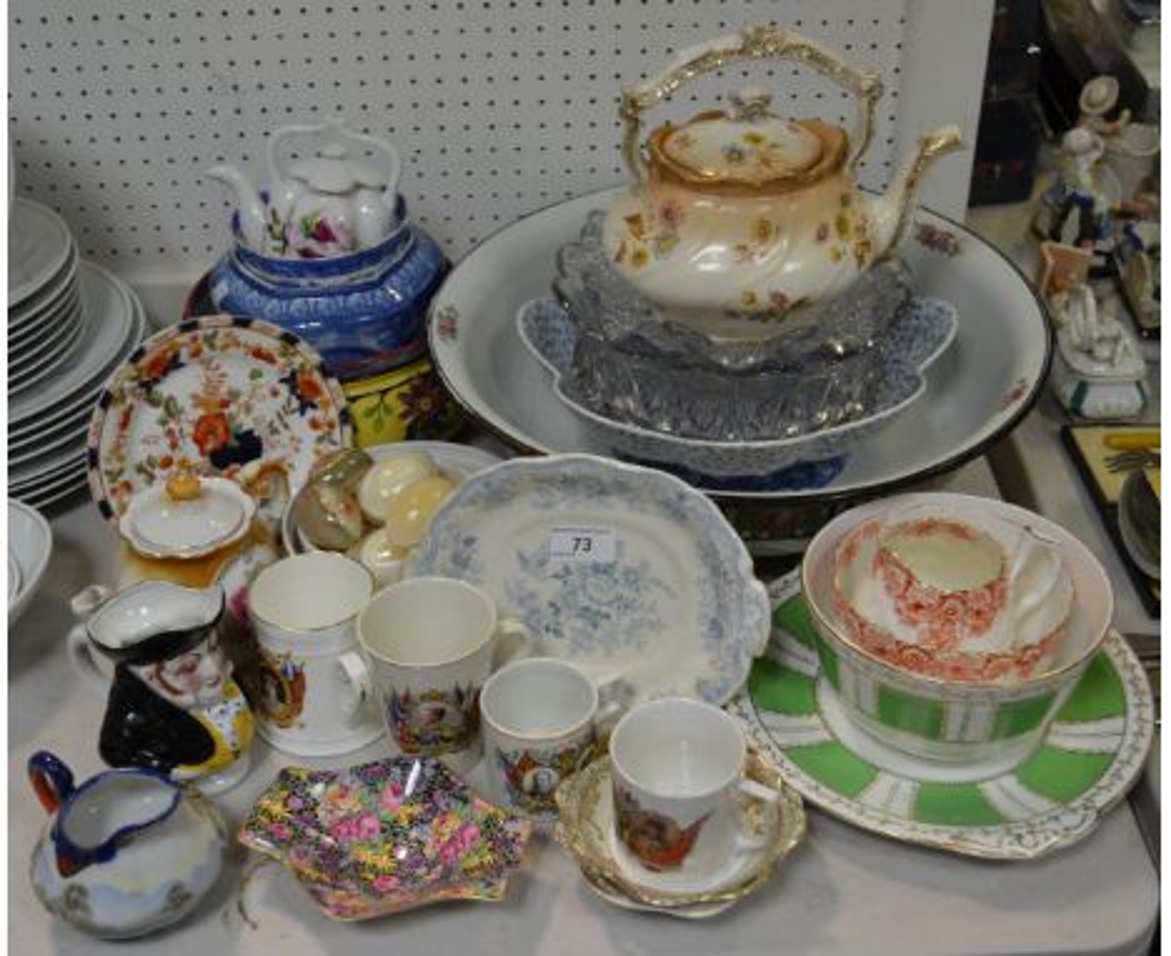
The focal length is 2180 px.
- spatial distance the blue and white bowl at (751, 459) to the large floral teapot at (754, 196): 0.17 m
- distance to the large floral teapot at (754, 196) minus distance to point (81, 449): -0.21 m
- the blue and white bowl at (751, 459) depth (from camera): 1.43 m
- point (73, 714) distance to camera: 1.44 m
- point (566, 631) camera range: 1.42 m
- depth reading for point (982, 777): 1.33 m
